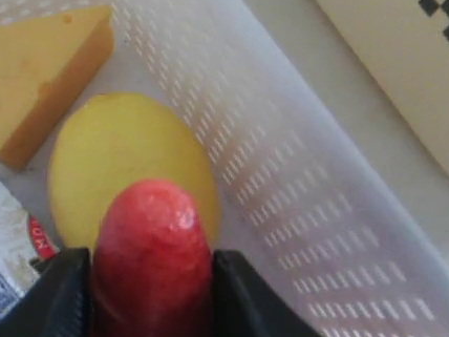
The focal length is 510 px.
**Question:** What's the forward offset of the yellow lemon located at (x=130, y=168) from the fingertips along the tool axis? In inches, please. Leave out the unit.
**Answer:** 1.7

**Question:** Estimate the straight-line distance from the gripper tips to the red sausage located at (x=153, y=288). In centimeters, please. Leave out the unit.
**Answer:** 2.5

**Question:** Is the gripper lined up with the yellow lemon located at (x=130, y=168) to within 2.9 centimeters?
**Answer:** Yes.

